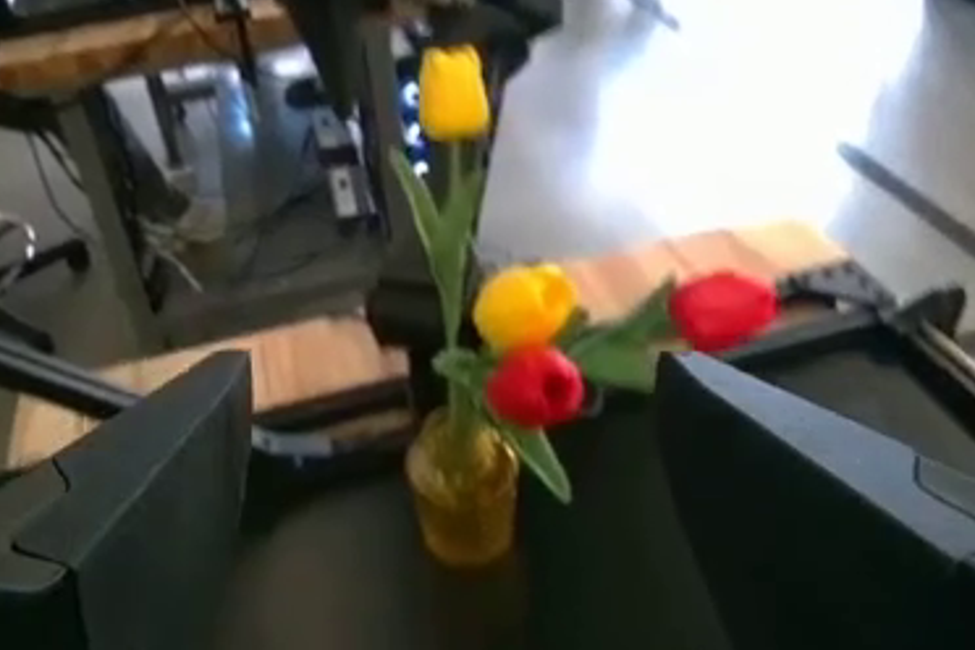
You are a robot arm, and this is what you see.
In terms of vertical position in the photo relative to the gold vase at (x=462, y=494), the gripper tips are further up.
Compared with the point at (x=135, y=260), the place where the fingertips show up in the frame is lower.
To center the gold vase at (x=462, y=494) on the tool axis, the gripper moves 3.2cm to the right and 27.6cm down.
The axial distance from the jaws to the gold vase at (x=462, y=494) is 35.3cm.
